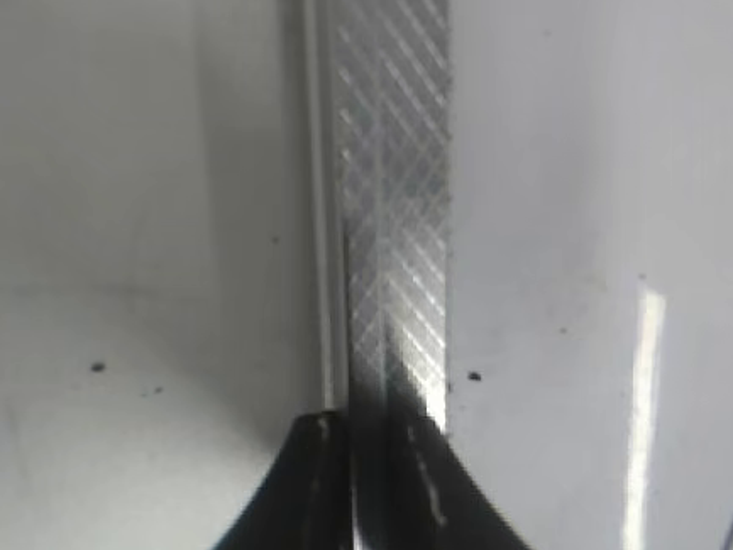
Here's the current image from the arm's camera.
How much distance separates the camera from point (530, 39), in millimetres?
It's about 111 millimetres away.
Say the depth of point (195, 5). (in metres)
It's roughly 0.101 metres from the lens.
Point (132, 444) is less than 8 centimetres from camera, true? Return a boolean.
False
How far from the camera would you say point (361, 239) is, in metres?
About 0.110 metres from the camera.
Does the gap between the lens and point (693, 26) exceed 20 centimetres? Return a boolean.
False
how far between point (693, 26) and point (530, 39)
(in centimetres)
Approximately 2.4 centimetres.
